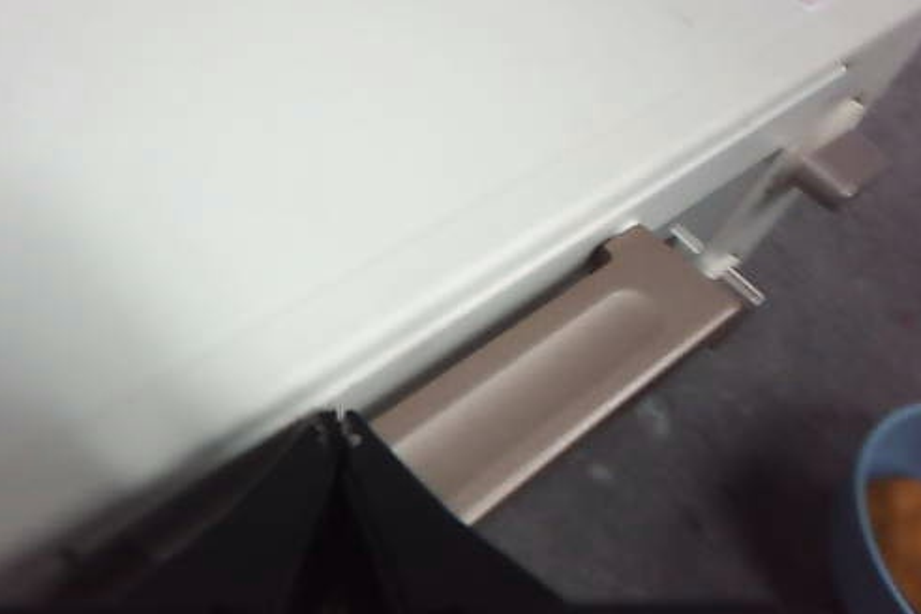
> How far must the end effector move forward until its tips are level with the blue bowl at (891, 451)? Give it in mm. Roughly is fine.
~176 millimetres
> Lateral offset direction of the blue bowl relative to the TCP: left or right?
right
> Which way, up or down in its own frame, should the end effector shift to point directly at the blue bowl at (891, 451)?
down
